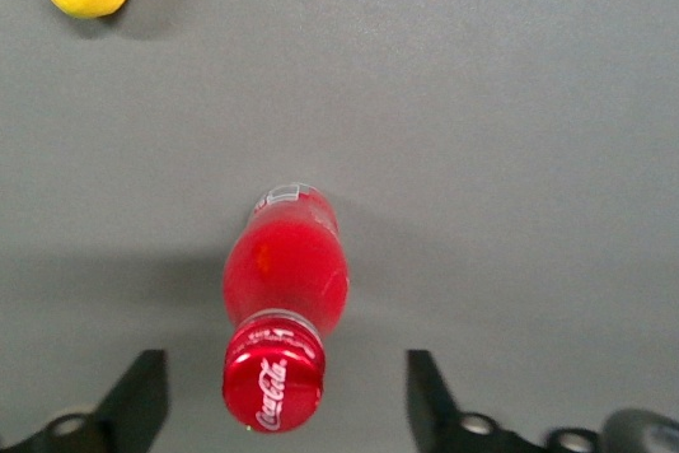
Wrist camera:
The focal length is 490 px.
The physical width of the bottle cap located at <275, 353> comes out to 2.4 centimetres.
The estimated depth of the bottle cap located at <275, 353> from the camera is 11.9 centimetres.
